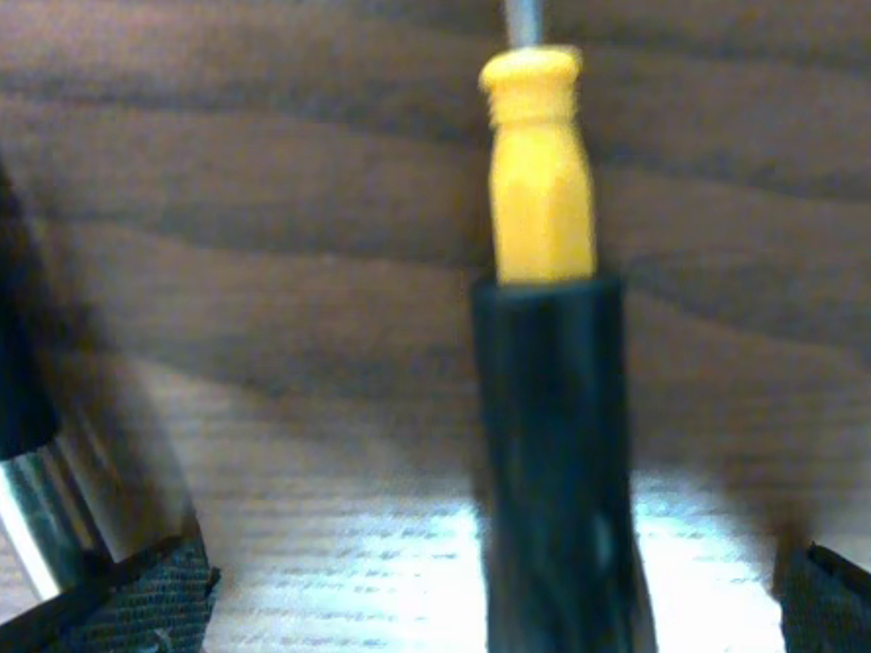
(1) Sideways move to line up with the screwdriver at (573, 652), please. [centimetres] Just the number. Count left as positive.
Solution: -1.0
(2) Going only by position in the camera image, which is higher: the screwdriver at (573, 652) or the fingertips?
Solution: the fingertips
